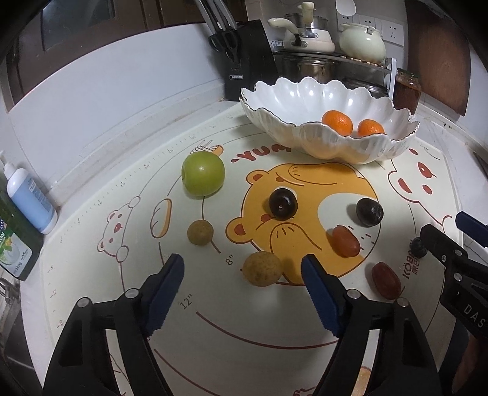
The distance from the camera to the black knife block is 0.372 m.
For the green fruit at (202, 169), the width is 0.044 m.
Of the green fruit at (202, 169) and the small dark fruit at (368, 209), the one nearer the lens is the small dark fruit.
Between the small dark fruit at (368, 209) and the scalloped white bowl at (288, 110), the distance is 0.259 m.
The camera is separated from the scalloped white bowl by 0.318 m.
